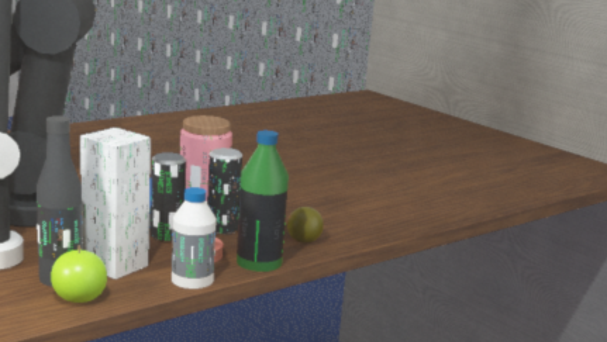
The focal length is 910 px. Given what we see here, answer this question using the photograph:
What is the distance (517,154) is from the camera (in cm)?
208.4

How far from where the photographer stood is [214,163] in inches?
56.56

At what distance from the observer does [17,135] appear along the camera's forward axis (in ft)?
4.591

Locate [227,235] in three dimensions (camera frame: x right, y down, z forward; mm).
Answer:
(-124, 105, 1472)

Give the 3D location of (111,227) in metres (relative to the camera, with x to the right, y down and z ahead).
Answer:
(-0.267, 0.078, 1.259)

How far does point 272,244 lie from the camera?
133.8cm

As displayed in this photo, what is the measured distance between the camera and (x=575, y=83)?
2.104m

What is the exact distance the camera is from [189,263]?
1260 mm

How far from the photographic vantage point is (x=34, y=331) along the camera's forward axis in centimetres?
111.5

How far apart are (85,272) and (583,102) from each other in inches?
52.38

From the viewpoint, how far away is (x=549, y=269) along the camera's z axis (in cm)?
221.9

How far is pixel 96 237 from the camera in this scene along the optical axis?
1282 mm

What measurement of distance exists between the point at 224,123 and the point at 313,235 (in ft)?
0.878

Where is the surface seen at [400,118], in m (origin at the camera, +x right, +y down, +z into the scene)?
(0.244, -0.130, 2.318)

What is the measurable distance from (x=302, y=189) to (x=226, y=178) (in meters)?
0.313
